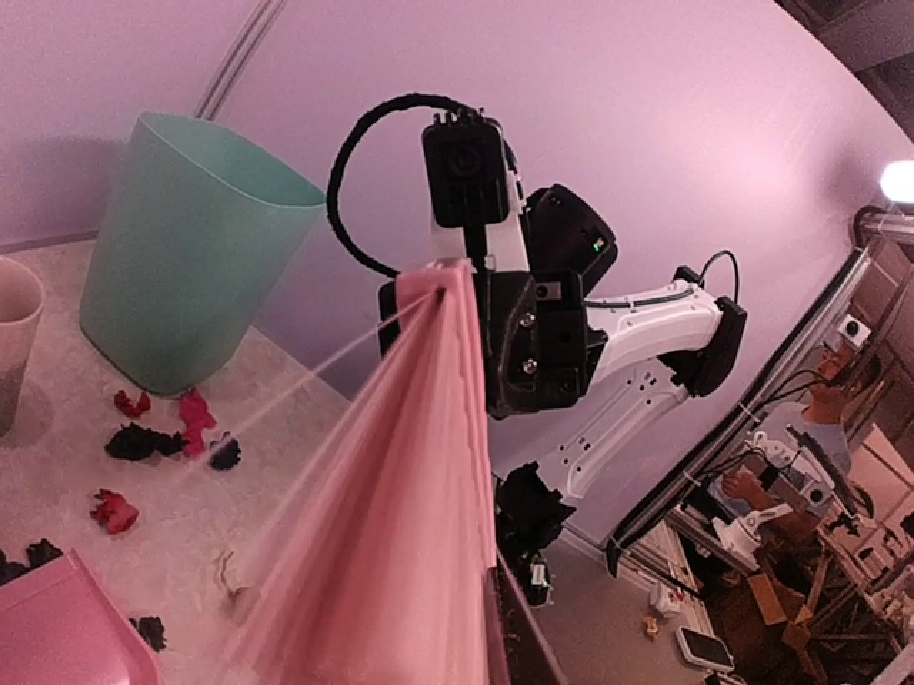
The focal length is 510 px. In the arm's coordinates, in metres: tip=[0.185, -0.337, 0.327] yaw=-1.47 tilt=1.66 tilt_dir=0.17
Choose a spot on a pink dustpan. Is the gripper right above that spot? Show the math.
Pink dustpan: pixel (64, 635)
Spot straight below the gripper: below the picture
Offset right in the picture: about -0.121 m
Offset up in the picture: about 0.074 m
Picture right, in the arm's axes = (cos(yaw), sin(yaw)) = (cos(-1.47), sin(-1.47)) = (0.101, -0.995)
Picture up, in the arm's axes = (-sin(yaw), cos(yaw)) = (0.995, 0.101)
Move = offset right * picture right + offset up * picture up = -0.121 * (0.101, -0.995) + 0.074 * (0.995, 0.101) = (0.061, 0.128) m
New position = tip + move = (0.185, -0.337) + (0.061, 0.128) = (0.246, -0.209) m
Length of the move = sqrt(0.061^2 + 0.128^2) = 0.142 m
Lined up (within 0.02 m)? 0.142 >= 0.02, so no
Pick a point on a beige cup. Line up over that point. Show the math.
Beige cup: pixel (20, 286)
Spot straight below the gripper: below the picture
Offset right in the picture: about -0.315 m
Offset up in the picture: about 0.231 m
Picture right, in the arm's axes = (cos(yaw), sin(yaw)) = (cos(-1.47), sin(-1.47)) = (0.101, -0.995)
Picture up, in the arm's axes = (-sin(yaw), cos(yaw)) = (0.995, 0.101)
Move = offset right * picture right + offset up * picture up = -0.315 * (0.101, -0.995) + 0.231 * (0.995, 0.101) = (0.198, 0.337) m
New position = tip + move = (0.185, -0.337) + (0.198, 0.337) = (0.383, 0.000) m
Length of the move = sqrt(0.198^2 + 0.337^2) = 0.391 m
Lined up already (within 0.02 m)? 0.391 >= 0.02, so no
